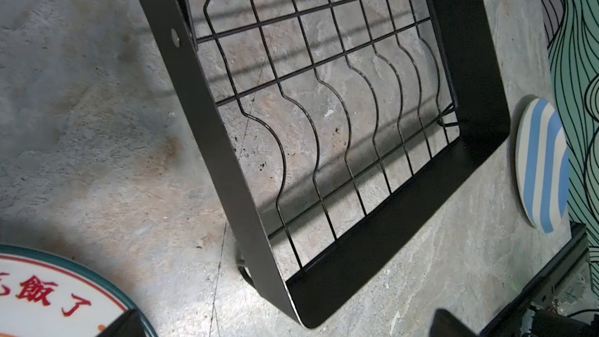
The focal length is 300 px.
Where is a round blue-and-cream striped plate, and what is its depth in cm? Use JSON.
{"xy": [541, 161], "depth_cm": 48.3}
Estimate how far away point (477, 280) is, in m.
0.37
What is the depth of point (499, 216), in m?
0.41
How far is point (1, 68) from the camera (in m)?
0.15
